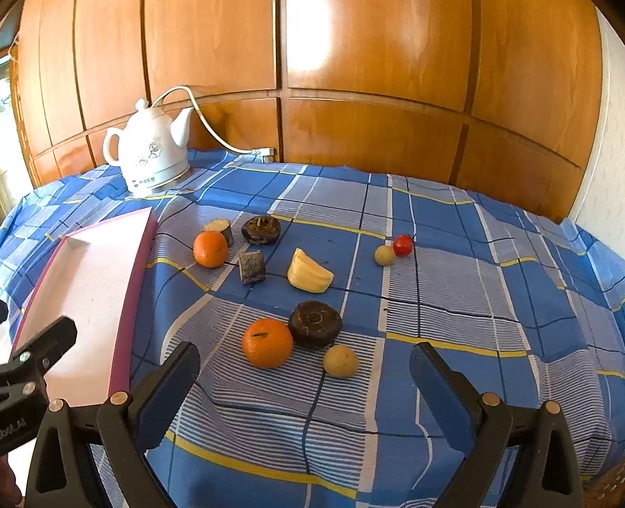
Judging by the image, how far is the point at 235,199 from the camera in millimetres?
399

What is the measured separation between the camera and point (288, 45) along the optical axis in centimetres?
39.4

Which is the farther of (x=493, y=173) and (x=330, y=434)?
(x=493, y=173)

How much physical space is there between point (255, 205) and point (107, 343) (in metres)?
0.284

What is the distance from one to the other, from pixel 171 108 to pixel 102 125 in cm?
34.0

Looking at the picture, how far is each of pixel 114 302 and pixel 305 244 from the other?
0.243m

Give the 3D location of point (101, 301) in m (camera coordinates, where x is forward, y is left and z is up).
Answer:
(0.225, 0.246, -0.052)

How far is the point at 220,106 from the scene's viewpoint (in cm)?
50.3

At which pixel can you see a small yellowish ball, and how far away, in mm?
(341, 361), 181 mm

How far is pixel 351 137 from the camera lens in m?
0.500

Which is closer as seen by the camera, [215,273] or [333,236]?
[215,273]

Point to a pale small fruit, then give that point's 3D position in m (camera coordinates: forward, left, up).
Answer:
[384,255], at (0.290, -0.082, -0.001)

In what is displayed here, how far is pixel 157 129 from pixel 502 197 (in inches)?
29.53

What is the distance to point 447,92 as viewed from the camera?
1.266 ft

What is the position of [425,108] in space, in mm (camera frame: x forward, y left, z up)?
(422, -225, 293)

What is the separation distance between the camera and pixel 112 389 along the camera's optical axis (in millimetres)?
130

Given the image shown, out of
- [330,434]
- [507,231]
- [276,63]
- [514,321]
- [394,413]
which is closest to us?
[330,434]

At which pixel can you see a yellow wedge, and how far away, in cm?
[309,271], 25.0 cm

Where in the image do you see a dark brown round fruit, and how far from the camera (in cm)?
(314, 324), 20.4 cm

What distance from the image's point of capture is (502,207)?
444 millimetres

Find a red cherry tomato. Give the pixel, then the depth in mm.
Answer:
(402, 245), 303 mm

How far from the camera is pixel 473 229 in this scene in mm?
367
